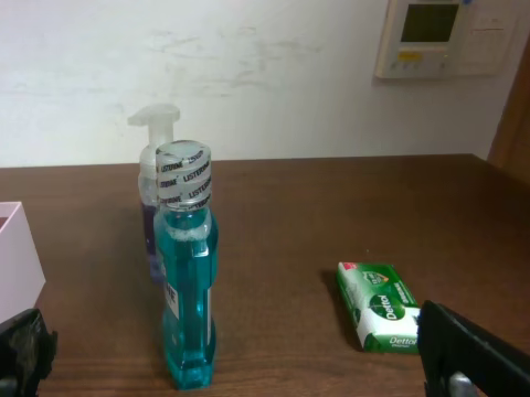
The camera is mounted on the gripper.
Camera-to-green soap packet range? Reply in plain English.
Close to 29.4 cm.

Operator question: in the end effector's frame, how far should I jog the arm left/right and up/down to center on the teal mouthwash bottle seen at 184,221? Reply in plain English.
It's 1.9 cm to the left and 2.6 cm down in the gripper's frame.

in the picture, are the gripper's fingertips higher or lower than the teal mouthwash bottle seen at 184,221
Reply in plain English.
In the picture, the gripper's fingertips appear lower than the teal mouthwash bottle seen at 184,221.

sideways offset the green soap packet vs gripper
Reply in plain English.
Probably 13.4 cm to the right.

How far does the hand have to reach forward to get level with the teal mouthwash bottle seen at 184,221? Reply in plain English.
Around 10.8 cm to go.

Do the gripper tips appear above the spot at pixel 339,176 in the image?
No.

